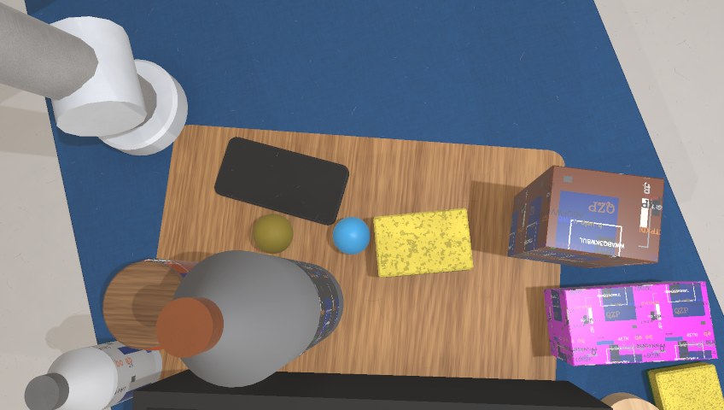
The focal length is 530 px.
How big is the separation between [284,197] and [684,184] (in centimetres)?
103.3

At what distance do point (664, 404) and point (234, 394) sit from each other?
0.404 m

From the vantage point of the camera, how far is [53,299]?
4.259 feet

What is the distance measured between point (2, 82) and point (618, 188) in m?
0.500

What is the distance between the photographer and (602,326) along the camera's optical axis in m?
0.473

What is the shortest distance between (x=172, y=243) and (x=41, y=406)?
211 mm

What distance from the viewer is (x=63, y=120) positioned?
492 mm

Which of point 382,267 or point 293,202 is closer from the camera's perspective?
point 382,267

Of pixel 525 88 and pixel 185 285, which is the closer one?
pixel 185 285

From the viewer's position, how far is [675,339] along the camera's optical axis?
46.6 cm

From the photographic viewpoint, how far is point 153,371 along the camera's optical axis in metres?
0.557

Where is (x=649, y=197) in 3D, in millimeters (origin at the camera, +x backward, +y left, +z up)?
(-408, -222, 6)

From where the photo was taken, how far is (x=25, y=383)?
127.4cm

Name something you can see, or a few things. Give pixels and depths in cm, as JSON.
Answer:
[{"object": "box", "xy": [630, 323], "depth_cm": 47.1}, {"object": "bottle", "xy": [93, 377], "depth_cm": 46.5}, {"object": "ball", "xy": [272, 233], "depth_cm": 54.6}]

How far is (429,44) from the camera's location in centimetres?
60.6

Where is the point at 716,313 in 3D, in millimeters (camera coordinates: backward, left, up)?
(-538, -361, -110)

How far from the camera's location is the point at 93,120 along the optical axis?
20.05 inches

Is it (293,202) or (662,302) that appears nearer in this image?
(662,302)
